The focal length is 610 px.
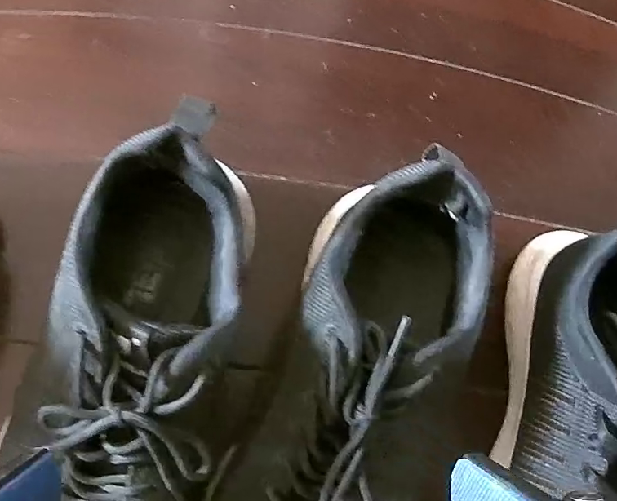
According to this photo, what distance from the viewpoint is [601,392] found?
10.81 inches

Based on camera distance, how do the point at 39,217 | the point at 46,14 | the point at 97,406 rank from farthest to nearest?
the point at 46,14 → the point at 39,217 → the point at 97,406

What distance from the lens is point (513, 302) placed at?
37.0 centimetres

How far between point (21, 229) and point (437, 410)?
0.831ft

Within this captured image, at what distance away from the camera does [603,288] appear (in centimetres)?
31.9

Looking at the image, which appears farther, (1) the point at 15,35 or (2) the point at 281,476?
(1) the point at 15,35

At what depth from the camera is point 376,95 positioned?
42.4cm

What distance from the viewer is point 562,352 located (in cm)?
30.1

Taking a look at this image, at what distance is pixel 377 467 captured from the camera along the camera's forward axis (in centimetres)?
27.2

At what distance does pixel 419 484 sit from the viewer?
0.936 feet

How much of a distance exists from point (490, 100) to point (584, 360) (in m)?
0.231

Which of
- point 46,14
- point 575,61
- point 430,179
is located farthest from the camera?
point 575,61

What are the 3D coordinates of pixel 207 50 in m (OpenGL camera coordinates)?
(-0.067, 0.140, -0.412)

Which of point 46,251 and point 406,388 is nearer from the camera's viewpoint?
point 406,388

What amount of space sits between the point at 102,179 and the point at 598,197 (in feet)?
1.166

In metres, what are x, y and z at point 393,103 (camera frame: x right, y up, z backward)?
(0.060, 0.103, -0.425)

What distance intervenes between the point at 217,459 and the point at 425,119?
0.902 feet

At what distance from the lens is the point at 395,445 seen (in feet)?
0.899

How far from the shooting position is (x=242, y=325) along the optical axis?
1.135ft

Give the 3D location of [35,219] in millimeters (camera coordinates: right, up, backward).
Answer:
(-161, 21, -344)

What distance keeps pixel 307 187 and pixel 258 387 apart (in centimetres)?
15.1

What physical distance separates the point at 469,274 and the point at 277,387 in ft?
0.356
